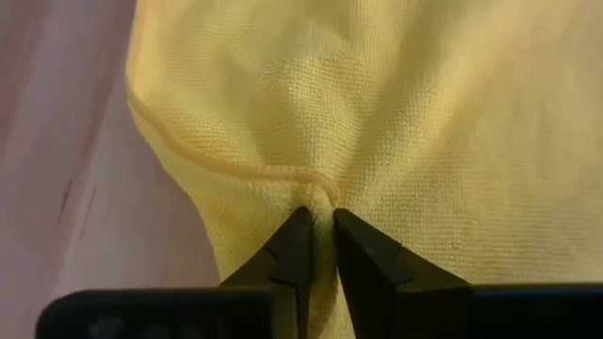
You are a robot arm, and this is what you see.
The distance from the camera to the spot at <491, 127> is 12 cm.
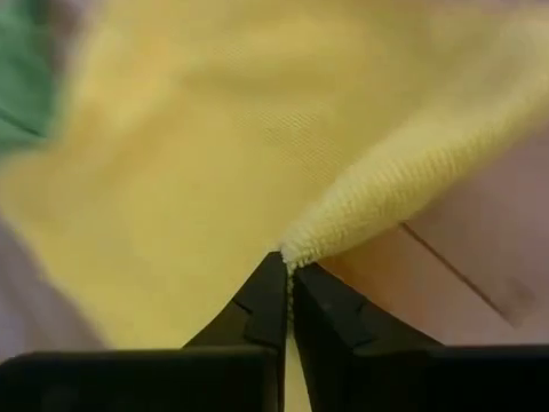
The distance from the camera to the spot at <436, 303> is 18 cm.
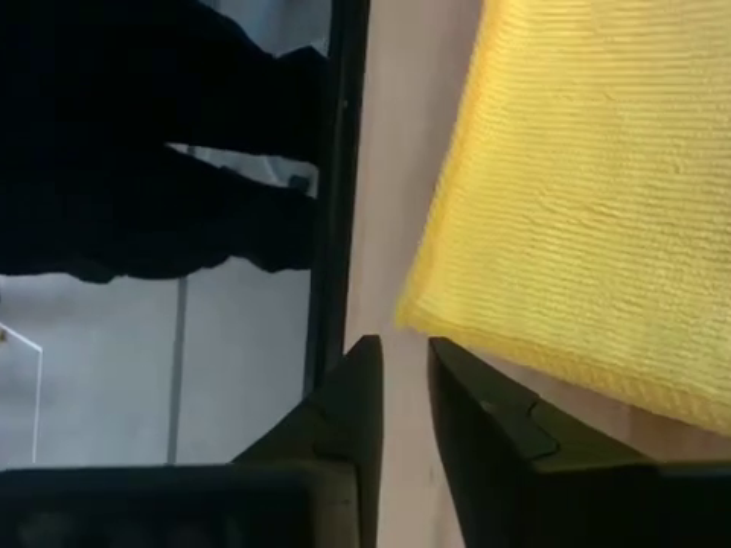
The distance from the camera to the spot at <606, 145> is 12 cm.
